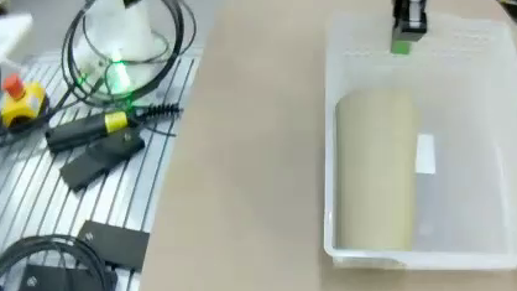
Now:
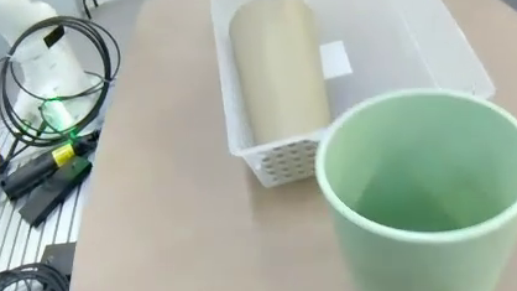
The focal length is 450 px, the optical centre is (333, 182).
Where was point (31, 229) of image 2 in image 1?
[69, 193]
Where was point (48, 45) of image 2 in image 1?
[126, 5]
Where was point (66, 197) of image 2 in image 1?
[111, 169]
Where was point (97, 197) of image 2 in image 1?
[166, 219]
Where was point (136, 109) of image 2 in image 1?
[214, 125]
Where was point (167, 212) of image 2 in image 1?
[239, 263]
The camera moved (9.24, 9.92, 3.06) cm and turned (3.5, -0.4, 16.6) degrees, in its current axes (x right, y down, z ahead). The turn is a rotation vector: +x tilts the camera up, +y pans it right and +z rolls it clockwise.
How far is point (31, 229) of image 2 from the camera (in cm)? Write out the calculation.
Same point in image 1: (69, 193)
Lens distortion: too large to triangulate
Depth ~ 60.6 cm
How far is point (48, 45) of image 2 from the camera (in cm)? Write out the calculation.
Same point in image 1: (126, 5)
Lens distortion: too large to triangulate
Depth ~ 67.7 cm
